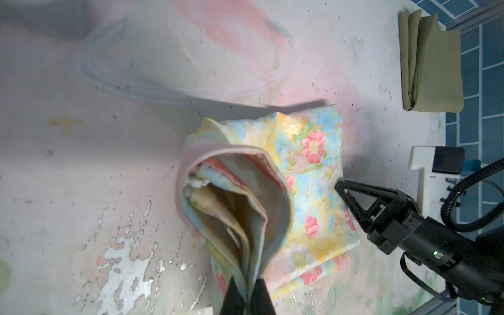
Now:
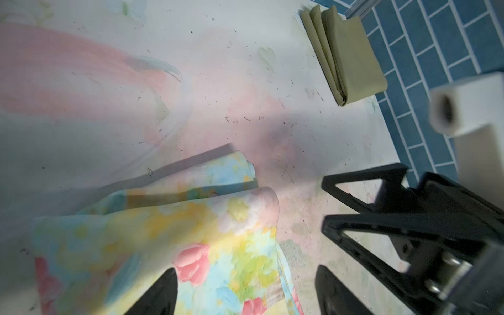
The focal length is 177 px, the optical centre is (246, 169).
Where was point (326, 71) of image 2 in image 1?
[404, 74]
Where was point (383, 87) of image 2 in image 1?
[458, 109]
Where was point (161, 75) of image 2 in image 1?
[281, 38]
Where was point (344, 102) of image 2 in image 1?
[410, 108]
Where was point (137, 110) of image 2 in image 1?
[263, 57]
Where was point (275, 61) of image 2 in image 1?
[361, 51]
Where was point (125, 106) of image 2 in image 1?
[258, 52]
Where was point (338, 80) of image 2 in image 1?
[412, 86]
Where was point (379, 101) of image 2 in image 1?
[448, 123]
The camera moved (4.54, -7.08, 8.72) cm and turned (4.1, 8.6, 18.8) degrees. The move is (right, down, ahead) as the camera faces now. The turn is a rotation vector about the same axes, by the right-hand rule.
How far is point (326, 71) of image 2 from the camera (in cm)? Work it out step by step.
Same point in image 1: (404, 74)
Lens distortion: small, but non-square pixels can throw off triangulation
Depth by eye ≈ 37.2 cm
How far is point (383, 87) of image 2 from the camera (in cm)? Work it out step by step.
Same point in image 1: (458, 109)
Lens distortion: small
Without the rotation = (458, 109) rotated by (-4.1, -8.6, -18.8) degrees = (376, 79)
Shift in y = 79 - 87 = -8 px, too small to triangulate
Depth by eye ≈ 45.9 cm
